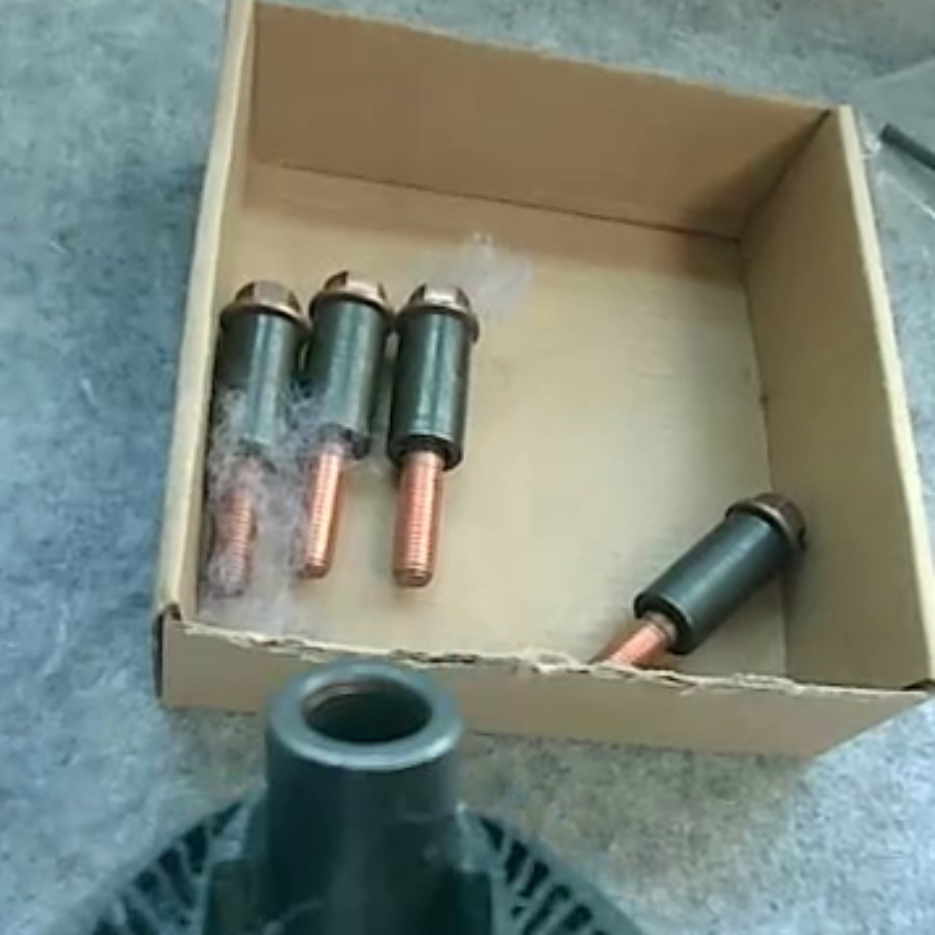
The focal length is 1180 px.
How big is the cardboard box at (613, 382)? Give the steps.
Real size ≈ 15.3 cm
Endpoints: (184, 347), (905, 407)
Apparent size = √((905 − 184)² + (407 − 347)²) = 723 px
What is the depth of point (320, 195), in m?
0.308
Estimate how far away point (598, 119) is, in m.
0.294
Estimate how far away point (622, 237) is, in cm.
32.4
